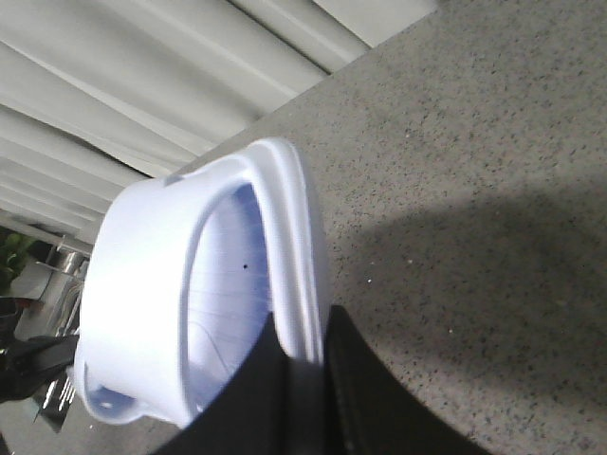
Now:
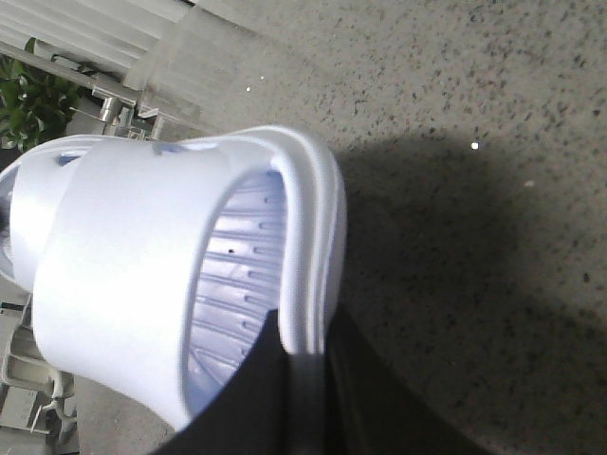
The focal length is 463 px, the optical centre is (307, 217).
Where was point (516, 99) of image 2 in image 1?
[364, 230]
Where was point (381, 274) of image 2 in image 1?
hidden
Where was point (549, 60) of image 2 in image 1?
[374, 215]
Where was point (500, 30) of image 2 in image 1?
[356, 203]
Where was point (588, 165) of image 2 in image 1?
[388, 252]
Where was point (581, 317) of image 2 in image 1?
[389, 305]
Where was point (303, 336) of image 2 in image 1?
moved
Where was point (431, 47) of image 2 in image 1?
[329, 210]
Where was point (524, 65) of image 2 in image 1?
[365, 217]
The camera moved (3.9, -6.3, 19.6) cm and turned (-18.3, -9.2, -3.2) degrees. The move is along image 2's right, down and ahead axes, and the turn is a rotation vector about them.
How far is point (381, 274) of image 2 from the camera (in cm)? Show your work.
Same point in image 1: hidden, so can't triangulate
Depth by eye ≈ 19.1 cm
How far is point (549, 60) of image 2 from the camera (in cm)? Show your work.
Same point in image 1: (374, 215)
Lens distortion: small
Without the rotation = (374, 215) rotated by (18.3, 9.2, 3.2) degrees = (463, 65)
Disparity in x = 463 − 549 = -86 px
Pixels from centre = 463 − 307 = 156 px
Depth = (focal length × move right − pixels from centre × move ahead) / disparity = (463 × 3.9 − 156 × 19.6) / (-86) = (1805.7 − 3057.6) / (-86) = -1251.9 / (-86) = 14.6 cm
